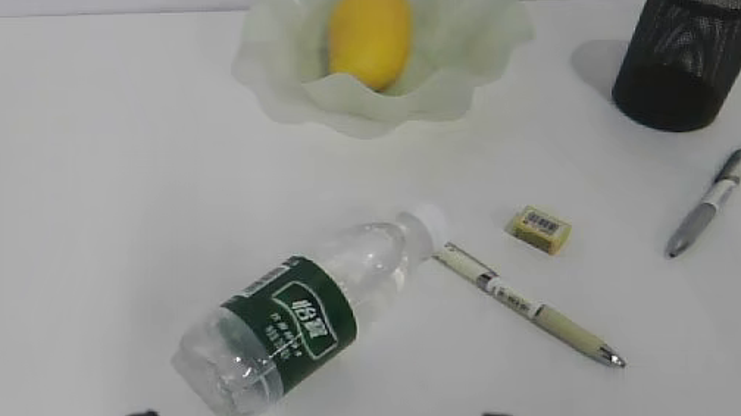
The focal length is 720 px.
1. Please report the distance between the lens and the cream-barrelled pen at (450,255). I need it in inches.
The cream-barrelled pen at (450,255) lies at roughly 18.1in from the camera.
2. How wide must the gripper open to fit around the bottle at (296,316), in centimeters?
The width of the bottle at (296,316) is 5.5cm.
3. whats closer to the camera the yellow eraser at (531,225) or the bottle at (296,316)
Looking at the yellow eraser at (531,225) and the bottle at (296,316), what sits nearer the lens is the bottle.
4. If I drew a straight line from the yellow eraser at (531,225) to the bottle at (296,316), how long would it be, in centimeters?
Between the yellow eraser at (531,225) and the bottle at (296,316), the distance is 19.0cm.
